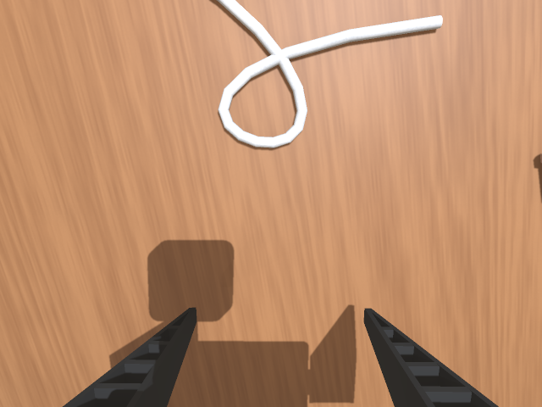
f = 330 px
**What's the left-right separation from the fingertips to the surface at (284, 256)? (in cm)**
right 0.3 centimetres

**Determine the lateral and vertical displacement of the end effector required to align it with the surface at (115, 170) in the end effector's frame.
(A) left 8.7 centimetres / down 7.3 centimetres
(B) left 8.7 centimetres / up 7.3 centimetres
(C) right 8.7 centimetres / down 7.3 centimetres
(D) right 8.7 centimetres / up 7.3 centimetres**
(B) left 8.7 centimetres / up 7.3 centimetres

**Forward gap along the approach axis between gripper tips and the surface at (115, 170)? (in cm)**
1.5 centimetres

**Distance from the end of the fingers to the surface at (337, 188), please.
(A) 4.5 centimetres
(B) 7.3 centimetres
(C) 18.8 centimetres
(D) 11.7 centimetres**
(B) 7.3 centimetres

